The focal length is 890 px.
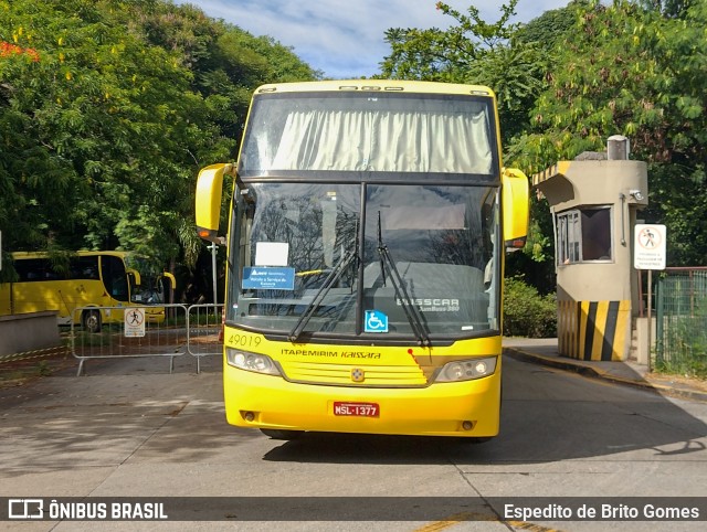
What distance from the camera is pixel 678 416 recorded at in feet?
38.4

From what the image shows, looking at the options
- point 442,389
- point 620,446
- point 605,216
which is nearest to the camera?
point 442,389

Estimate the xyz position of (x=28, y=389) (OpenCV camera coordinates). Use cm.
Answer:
(-536, 203, 1458)

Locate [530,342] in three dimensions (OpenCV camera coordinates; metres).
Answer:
(5.31, 2.30, 26.52)

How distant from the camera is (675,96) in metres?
22.7

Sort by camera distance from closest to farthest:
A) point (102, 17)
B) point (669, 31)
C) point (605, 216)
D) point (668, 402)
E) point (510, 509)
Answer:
point (510, 509) → point (668, 402) → point (605, 216) → point (669, 31) → point (102, 17)

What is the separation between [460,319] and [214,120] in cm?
3814

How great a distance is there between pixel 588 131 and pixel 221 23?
3965cm

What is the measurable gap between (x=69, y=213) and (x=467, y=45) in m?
19.5

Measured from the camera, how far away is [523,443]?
373 inches

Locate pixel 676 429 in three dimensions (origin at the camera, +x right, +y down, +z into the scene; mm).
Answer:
(3859, 1959, 10570)

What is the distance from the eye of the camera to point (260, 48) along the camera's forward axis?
61.7 metres

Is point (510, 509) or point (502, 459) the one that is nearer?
point (510, 509)

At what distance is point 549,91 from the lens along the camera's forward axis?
1009 inches

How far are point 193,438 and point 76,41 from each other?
18406 mm

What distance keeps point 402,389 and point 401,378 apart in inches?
3.9

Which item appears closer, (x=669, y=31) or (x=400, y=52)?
(x=669, y=31)

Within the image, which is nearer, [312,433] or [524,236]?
[524,236]

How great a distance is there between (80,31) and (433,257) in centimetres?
2035

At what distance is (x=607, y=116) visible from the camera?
23203 mm

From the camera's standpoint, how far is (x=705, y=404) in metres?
13.1

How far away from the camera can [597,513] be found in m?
6.50

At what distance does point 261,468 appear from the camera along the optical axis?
8078 millimetres
